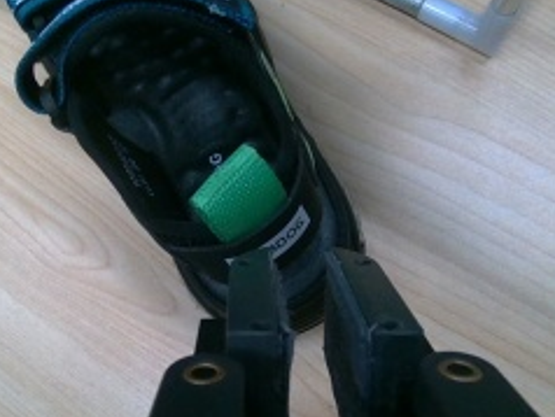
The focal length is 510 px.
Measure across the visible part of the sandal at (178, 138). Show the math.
Real size ≈ 6.2 cm
Edges: (120, 189), (269, 59)
Size in the image = √((269 − 120)² + (189 − 59)²) = 198 px
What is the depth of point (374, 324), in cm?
7.6
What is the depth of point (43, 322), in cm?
22.1
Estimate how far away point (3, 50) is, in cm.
24.1
